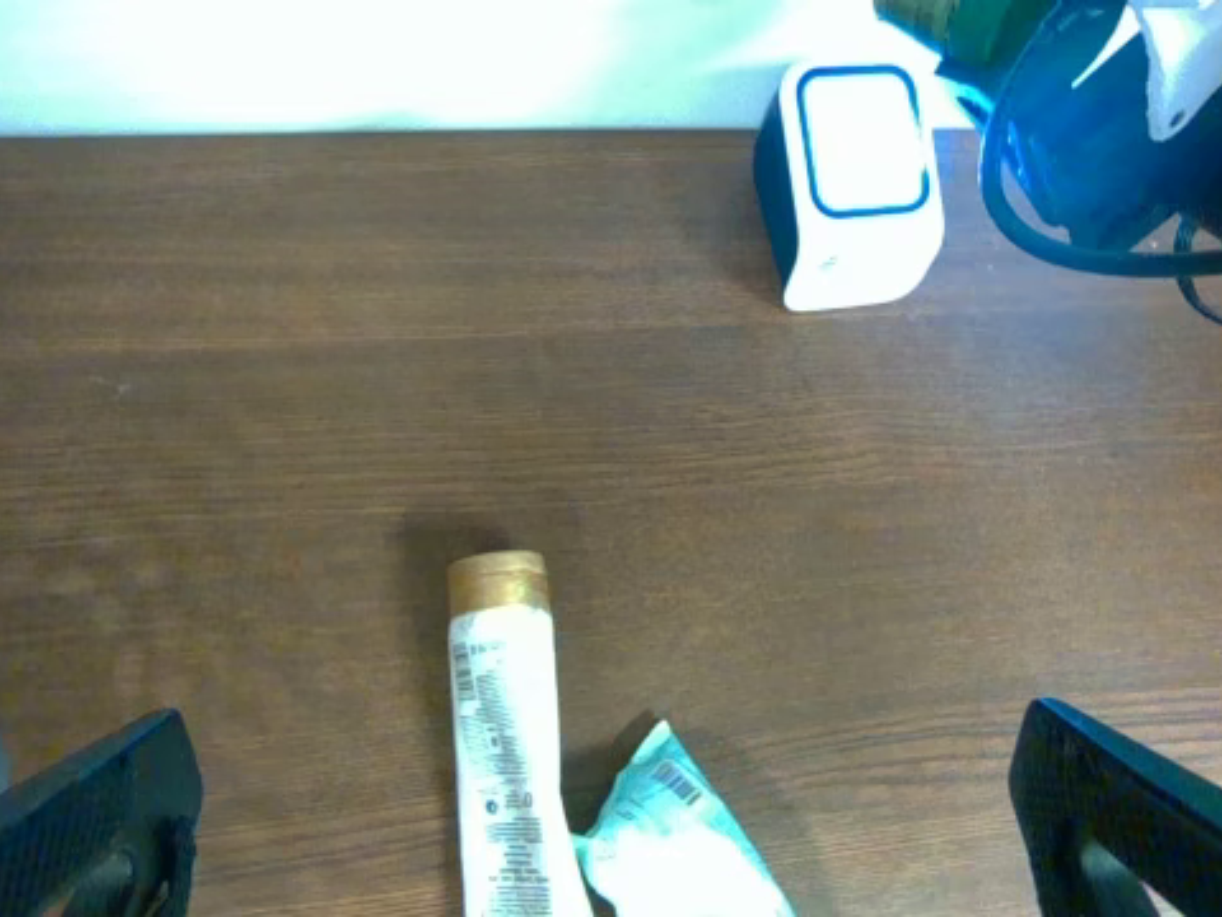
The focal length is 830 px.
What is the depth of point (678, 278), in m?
0.505
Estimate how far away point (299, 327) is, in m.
0.463
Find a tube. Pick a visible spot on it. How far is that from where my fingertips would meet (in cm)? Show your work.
Where the fingertips would meet: at (605, 753), depth ~ 9.5 cm
Tube: at (520, 874), depth ~ 34.7 cm
Ahead = object depth - fingertip depth = 34.7 - 9.5 = 25.2 cm
Right of the fingertips ~ -3.8 cm
Down from the fingertips ~ 14.1 cm
Straight-line distance = sqrt(ahead**2 + right**2 + down**2) = sqrt(25.2**2 + (-3.8)**2 + 14.1**2) = 29.1 cm
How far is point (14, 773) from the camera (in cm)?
36.8
